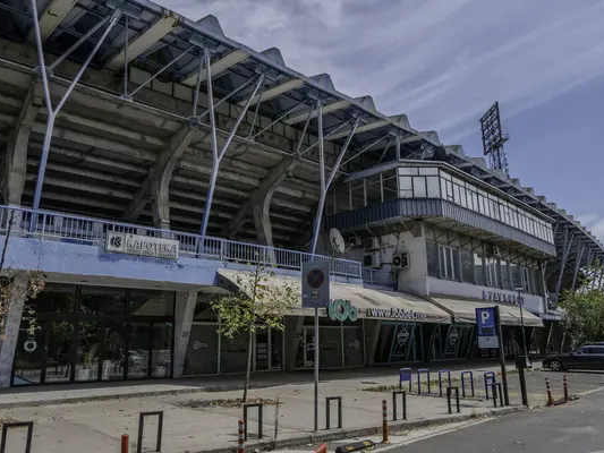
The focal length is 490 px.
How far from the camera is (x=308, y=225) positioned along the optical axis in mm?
31857

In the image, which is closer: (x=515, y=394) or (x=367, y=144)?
(x=515, y=394)

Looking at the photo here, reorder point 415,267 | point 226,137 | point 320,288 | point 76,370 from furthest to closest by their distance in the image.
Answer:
point 415,267, point 226,137, point 76,370, point 320,288

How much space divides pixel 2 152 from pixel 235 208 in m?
12.0

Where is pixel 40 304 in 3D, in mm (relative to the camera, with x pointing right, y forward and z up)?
(-8616, 15942, -2554)

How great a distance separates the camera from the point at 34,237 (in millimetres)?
14591

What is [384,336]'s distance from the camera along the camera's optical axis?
1075 inches

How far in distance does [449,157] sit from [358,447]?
2784 cm

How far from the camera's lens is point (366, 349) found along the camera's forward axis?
2684cm

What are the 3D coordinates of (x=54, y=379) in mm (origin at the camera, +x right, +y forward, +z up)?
(-8045, 15788, -5000)

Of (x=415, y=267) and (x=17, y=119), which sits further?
(x=415, y=267)

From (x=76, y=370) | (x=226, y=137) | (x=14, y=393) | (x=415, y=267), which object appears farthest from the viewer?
(x=415, y=267)

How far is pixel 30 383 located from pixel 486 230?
87.0 ft

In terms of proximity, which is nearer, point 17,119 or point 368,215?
point 17,119

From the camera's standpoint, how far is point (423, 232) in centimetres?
2810

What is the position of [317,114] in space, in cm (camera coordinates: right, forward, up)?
(78, 2433, 551)

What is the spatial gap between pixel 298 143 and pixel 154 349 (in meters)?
13.1

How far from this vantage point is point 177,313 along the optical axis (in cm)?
1884

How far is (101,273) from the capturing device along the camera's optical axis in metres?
15.0

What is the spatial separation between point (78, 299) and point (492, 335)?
1334cm

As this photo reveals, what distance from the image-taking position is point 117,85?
65.3 feet

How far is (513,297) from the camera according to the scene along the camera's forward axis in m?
36.1

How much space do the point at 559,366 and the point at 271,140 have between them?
19615 mm
